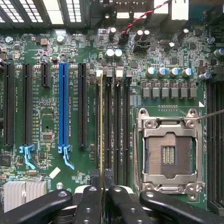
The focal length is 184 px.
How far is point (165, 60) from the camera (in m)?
0.208
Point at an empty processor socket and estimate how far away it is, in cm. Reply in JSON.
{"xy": [169, 154], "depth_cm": 20.4}
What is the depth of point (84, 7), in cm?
17.1
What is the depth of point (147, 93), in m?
0.202
